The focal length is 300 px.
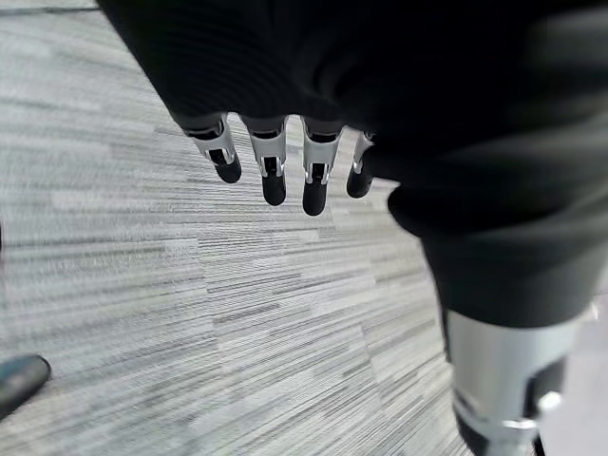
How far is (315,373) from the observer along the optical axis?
0.790m

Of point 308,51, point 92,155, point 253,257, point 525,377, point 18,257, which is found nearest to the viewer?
point 308,51

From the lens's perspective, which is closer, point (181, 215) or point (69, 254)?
point (69, 254)

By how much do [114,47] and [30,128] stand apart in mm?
275

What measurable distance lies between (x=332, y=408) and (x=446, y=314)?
2.713 ft

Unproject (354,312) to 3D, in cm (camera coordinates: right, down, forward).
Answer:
(14.2, 21.6, 95.2)

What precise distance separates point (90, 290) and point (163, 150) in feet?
1.087

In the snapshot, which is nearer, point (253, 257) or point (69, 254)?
point (69, 254)

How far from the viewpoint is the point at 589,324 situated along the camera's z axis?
1.254 m

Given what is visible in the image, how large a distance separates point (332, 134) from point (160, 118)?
2.340 ft

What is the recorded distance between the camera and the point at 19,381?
42.4cm

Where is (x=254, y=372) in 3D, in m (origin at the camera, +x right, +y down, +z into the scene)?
(-0.128, 0.291, 0.675)

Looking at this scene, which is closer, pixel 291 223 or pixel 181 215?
pixel 181 215

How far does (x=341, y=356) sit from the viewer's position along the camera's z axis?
86.6 cm

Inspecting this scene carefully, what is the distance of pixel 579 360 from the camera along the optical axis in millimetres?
1280

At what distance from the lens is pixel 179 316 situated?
23.60 inches

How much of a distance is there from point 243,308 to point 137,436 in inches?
11.60

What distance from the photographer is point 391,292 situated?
112.2 centimetres

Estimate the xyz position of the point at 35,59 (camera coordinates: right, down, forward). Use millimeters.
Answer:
(-518, -350, 551)

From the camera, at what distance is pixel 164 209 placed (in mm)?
636

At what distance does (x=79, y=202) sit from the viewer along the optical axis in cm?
53.9

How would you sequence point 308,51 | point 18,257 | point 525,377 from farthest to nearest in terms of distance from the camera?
point 18,257 > point 525,377 > point 308,51

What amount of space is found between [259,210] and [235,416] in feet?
1.600
